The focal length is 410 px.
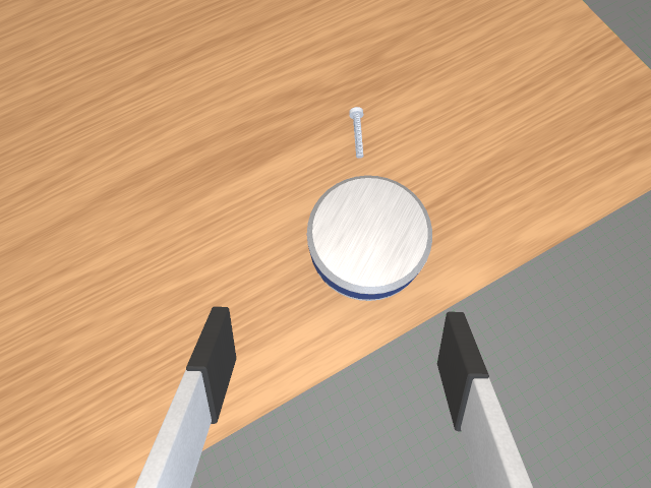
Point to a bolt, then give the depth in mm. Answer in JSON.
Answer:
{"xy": [356, 117], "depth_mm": 332}

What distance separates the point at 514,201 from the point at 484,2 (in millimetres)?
196

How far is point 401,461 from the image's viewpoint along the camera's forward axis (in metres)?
0.956

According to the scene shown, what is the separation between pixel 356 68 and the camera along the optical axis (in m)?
0.356

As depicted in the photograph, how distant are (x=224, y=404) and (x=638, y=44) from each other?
5.323ft

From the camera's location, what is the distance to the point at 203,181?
32.8 cm

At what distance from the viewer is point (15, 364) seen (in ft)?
0.953

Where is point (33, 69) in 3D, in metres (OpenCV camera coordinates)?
(-0.262, -0.156, 0.367)

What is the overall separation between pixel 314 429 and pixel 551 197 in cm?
84.6

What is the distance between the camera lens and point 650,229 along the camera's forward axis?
1102 mm

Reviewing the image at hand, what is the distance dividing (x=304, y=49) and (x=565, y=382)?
3.309ft

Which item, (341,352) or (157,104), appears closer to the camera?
(341,352)

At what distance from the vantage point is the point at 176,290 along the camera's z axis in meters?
0.303

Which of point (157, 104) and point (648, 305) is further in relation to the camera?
point (648, 305)

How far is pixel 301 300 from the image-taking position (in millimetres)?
297

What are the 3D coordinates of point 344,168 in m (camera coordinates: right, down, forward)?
(0.015, -0.061, 0.328)

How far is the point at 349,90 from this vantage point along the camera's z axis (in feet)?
1.146

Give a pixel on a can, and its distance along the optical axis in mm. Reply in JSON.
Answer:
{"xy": [368, 237], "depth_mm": 273}

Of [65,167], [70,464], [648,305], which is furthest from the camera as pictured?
[648,305]
